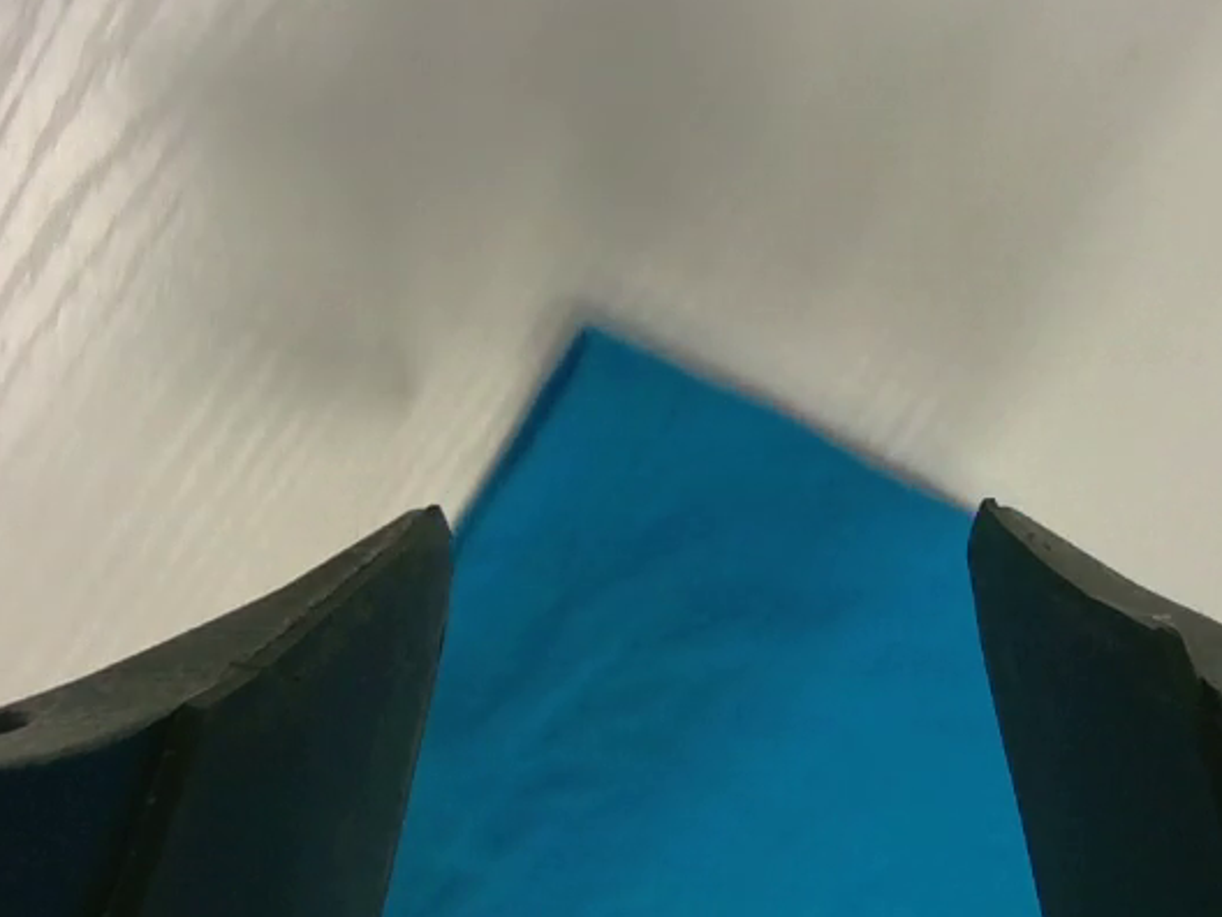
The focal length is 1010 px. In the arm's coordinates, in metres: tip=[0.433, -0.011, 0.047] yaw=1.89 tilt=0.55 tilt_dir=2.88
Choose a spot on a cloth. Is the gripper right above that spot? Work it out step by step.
Cloth: at (711, 772)
Spot straight below the gripper: (647, 426)
Gap right in the picture ~ 0.013 m
Gap up in the picture ~ -0.091 m
Picture right, in the arm's axes = (cos(yaw), sin(yaw)) = (cos(1.89), sin(1.89)) = (-0.314, 0.949)
Picture up, in the arm's axes = (-sin(yaw), cos(yaw)) = (-0.949, -0.314)
Move = gap right * picture right + gap up * picture up = 0.013 * (-0.314, 0.949) + (-0.091) * (-0.949, -0.314) = (0.082, 0.041) m
Goal = tip + move = (0.433, -0.011) + (0.082, 0.041) = (0.515, 0.030) m
Length of the move = sqrt(0.082**2 + 0.041**2) = 0.092 m
Lined up (within 0.02 m)? 0.092 >= 0.02, so no
